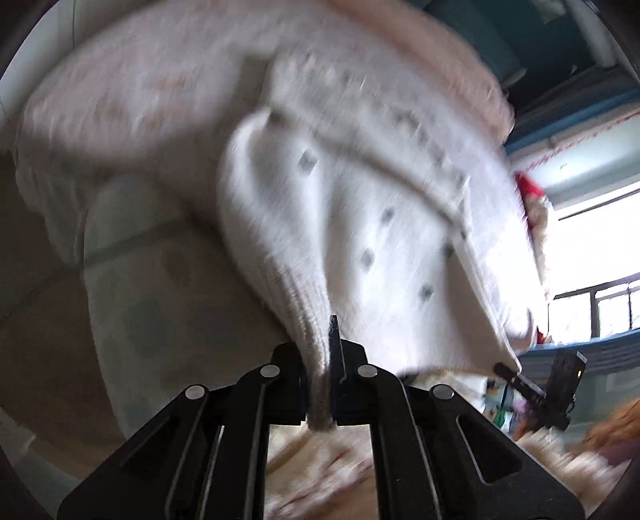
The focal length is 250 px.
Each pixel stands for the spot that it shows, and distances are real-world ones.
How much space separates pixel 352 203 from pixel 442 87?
1164 mm

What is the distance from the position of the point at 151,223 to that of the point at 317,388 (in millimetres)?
207

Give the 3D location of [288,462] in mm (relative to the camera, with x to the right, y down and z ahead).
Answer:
(-32, 210, 193)

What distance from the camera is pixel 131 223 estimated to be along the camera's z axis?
0.579 feet

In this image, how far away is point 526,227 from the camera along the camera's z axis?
1068 millimetres

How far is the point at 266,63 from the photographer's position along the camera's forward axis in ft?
0.901

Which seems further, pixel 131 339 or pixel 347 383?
pixel 131 339

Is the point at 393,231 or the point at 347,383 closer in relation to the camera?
the point at 347,383

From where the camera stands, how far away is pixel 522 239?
921mm

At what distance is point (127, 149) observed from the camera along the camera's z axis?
0.170m

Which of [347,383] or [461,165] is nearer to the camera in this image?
[347,383]

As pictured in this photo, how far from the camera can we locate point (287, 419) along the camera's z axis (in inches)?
2.47

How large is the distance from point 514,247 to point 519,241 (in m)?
0.148

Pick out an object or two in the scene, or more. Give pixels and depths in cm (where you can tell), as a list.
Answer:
- bed [153,93]
- cream knitted sweater [385,225]: 26.2 cm
- bright window [593,257]

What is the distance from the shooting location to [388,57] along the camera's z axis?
617 mm

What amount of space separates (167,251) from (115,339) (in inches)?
3.77

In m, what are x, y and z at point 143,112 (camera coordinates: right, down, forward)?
(-0.194, -0.164, 0.182)

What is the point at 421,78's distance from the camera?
72.5 cm
